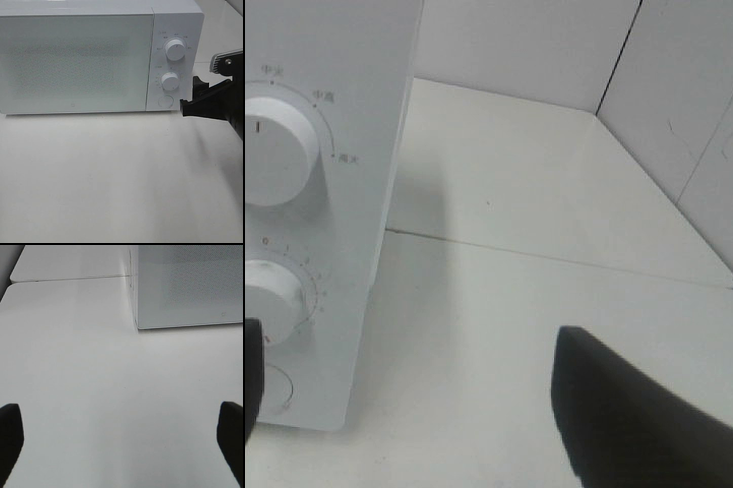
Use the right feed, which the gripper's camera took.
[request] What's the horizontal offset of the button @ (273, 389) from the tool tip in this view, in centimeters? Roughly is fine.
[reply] About 7 cm to the left, I think.
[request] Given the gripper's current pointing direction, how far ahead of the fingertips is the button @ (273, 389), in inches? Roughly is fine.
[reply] Looks like 4 in.
